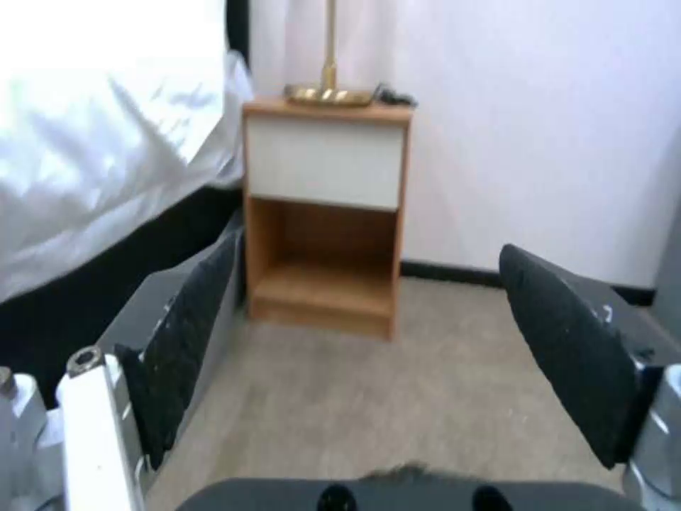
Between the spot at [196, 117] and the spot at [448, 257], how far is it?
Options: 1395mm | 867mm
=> 867mm
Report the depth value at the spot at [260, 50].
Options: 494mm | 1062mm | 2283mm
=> 1062mm
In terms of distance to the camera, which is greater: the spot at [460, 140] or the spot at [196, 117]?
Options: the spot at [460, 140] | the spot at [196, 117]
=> the spot at [460, 140]
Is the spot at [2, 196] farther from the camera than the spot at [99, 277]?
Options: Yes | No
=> No
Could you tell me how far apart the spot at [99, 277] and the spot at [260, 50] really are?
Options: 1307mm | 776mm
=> 776mm
